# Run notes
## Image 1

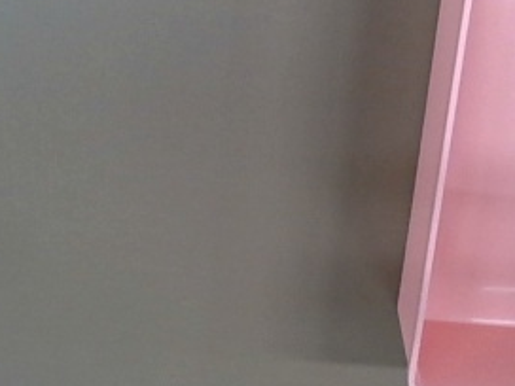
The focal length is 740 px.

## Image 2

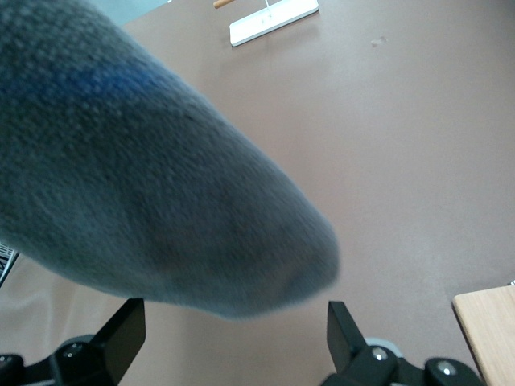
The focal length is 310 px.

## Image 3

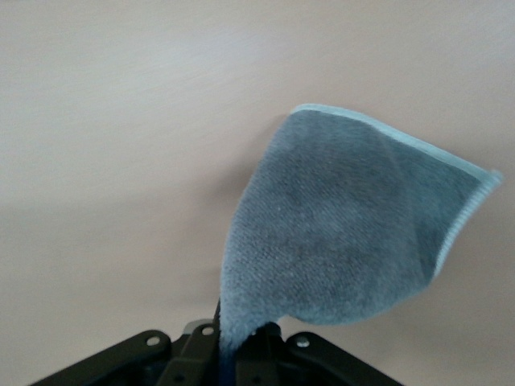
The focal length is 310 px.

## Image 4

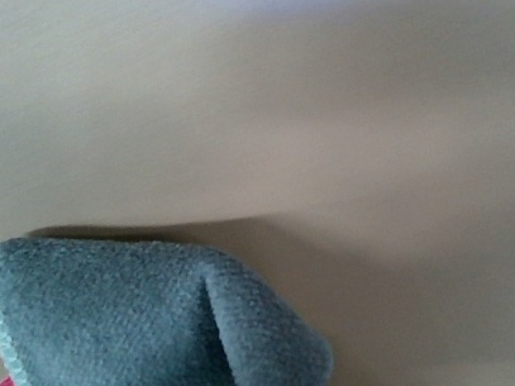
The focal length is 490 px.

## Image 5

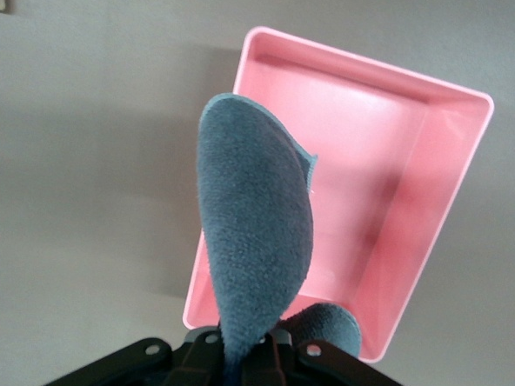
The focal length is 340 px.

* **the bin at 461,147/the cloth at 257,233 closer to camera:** the cloth
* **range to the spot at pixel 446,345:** 51.4 cm
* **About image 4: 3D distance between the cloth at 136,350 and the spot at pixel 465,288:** 10.6 cm
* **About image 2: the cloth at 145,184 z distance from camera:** 11.4 cm
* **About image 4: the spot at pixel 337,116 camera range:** 14.3 cm
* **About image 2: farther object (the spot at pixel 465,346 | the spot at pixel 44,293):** the spot at pixel 44,293
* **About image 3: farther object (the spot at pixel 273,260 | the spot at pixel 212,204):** the spot at pixel 212,204
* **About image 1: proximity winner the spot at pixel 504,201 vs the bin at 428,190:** the bin at 428,190
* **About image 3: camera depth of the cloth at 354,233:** 15.8 cm
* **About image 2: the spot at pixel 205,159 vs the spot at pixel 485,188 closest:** the spot at pixel 205,159
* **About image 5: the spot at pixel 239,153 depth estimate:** 14.9 cm
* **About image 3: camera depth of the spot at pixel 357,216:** 16.2 cm
